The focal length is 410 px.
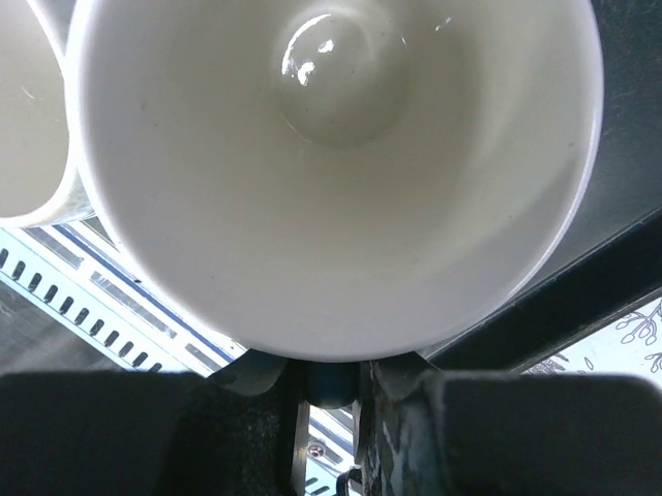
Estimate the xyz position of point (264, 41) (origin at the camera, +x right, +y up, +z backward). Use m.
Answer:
(-0.024, 0.071, -0.134)

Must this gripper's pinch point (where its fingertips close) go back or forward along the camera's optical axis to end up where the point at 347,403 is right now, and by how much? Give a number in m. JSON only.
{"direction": "back", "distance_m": 0.040}

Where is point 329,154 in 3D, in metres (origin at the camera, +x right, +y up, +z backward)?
(-0.002, 0.038, -0.155)

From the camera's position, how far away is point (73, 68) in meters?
0.081

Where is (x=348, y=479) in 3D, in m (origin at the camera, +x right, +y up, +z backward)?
(0.008, -0.139, -0.245)

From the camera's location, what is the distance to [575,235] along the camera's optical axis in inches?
6.59

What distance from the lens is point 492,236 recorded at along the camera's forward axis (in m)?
0.090

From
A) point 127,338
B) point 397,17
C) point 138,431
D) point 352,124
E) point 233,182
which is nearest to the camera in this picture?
point 138,431

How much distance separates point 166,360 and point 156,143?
18.9cm

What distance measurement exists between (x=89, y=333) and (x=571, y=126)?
0.276m

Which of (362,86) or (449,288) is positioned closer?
(449,288)

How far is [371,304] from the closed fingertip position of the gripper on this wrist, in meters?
0.060

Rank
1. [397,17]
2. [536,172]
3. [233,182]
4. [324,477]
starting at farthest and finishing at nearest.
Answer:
[324,477]
[397,17]
[233,182]
[536,172]

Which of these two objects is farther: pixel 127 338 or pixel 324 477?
pixel 324 477

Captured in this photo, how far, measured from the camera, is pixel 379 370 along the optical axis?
7.9 centimetres

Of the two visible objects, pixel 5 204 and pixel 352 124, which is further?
pixel 352 124

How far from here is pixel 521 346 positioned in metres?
0.178

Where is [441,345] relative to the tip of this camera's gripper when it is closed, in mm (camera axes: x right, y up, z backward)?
(55, -29, -56)

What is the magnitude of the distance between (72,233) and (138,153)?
15.6cm

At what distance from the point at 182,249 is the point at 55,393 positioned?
0.058m

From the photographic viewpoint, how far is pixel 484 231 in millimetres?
92

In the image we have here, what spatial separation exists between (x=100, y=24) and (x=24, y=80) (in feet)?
0.241

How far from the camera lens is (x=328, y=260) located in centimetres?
10.3

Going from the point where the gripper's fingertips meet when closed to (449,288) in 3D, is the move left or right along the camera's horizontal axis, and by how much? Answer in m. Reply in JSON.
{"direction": "right", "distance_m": 0.026}

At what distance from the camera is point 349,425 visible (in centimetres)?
24.9

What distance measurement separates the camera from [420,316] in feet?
0.284

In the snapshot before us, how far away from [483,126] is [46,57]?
0.141m
